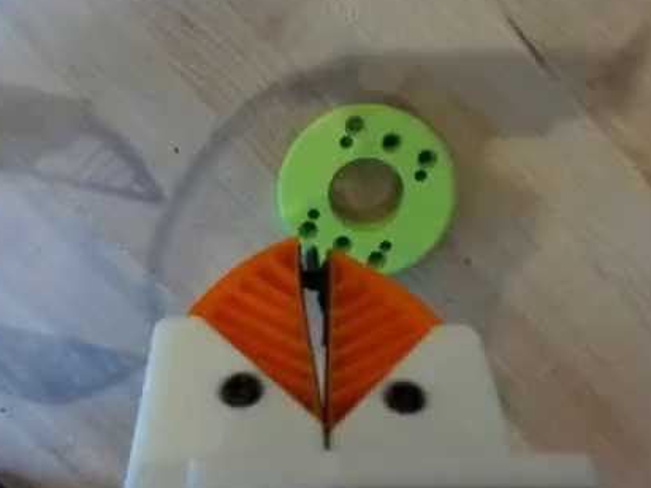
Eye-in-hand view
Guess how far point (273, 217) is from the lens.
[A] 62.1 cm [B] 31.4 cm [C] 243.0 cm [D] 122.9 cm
B
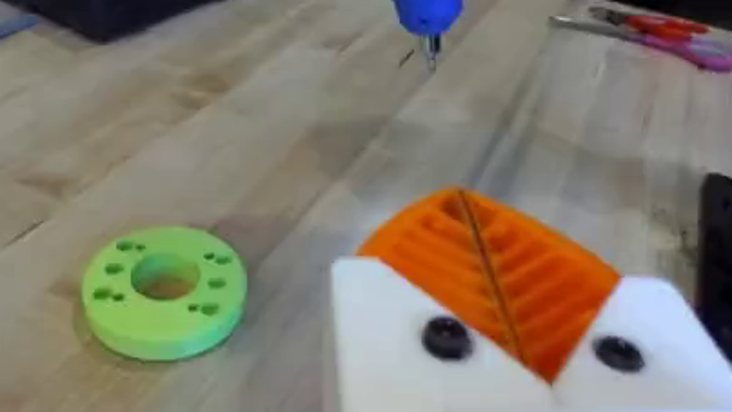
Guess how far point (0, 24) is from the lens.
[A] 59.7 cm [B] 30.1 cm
A
